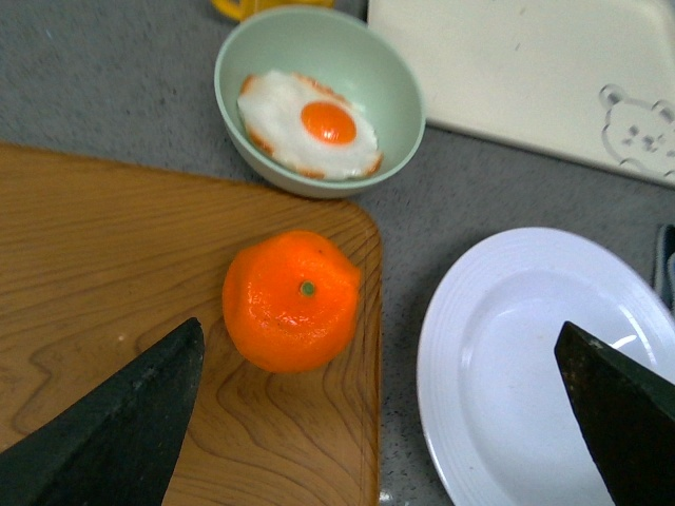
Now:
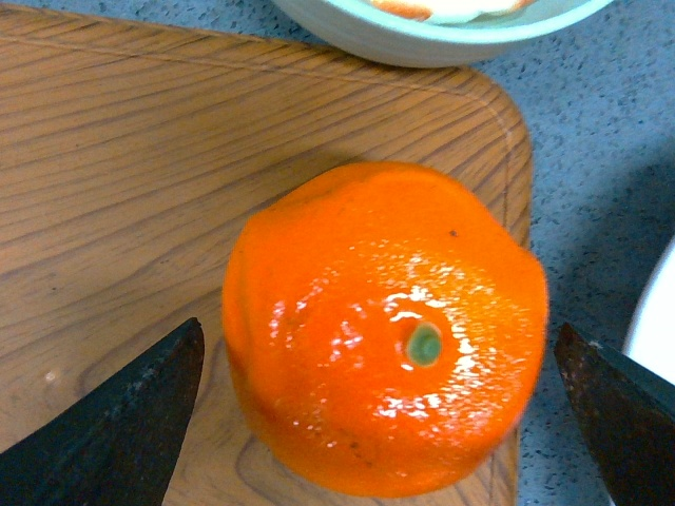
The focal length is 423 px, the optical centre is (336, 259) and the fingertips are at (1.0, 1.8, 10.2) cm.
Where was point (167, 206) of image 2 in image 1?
[192, 255]
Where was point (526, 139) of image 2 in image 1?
[377, 234]
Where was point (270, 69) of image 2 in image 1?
[248, 196]
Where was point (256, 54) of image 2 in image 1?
[242, 189]
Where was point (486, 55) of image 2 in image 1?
[353, 193]
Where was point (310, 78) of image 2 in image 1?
[268, 201]
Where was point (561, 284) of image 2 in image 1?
[404, 313]
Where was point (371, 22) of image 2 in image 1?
[295, 179]
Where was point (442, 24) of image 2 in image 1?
[331, 181]
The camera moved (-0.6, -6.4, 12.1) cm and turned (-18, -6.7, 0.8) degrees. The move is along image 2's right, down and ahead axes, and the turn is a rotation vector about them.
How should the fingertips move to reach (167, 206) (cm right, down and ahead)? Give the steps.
Same point in image 1: (192, 255)
Lens distortion: small
Without the rotation = (192, 255) rotated by (18, 6.7, -0.8) degrees = (239, 121)
Shift in y = 121 − 206 = -85 px
Pixels from centre = 121 − 259 = -138 px
Depth = (focal length × move down − pixels from centre × move ahead) / shift = (423 × (-6.4) − (-138) × 12.1) / (-85) = (-2707.2 − (-1669.8)) / (-85) = -1037.4 / (-85) = 12.2 cm
Right of the camera = (x − centre x) × depth / focal length = (167 − 336) × 12.2 / 423 = -4.9 cm
Down from the camera = (y − centre y) × depth / focal length = (206 − 259) × 12.2 / 423 = -1.5 cm
Offset = (right, down, depth) − fingertips = (-4.9, -1.5, 12.2) − (1.0, 1.8, 10.2) = (-5.9, -3.3, 2.0) cm
Between the fingers? no
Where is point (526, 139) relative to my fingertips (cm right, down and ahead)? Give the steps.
Same point in image 1: (377, 234)
Lens distortion: small
Without the rotation = (377, 234) rotated by (18, 6.7, -0.8) degrees = (432, 90)
Shift in x = 432 − 526 = -94 px
Pixels from centre = 432 − 336 = 96 px
Depth = (focal length × move right − pixels from centre × move ahead) / shift = (423 × (-0.6) − 96 × 12.1) / (-94) = (-253.8 − 1161.6) / (-94) = -1415.4 / (-94) = 15.1 cm
Right of the camera = (x − centre x) × depth / focal length = (526 − 336) × 15.1 / 423 = 6.8 cm
Down from the camera = (y − centre y) × depth / focal length = (139 − 259) × 15.1 / 423 = -4.3 cm
Offset = (right, down, depth) − fingertips = (6.8, -4.3, 15.1) − (1.0, 1.8, 10.2) = (5.8, -6.1, 4.9) cm
Between the fingers? no
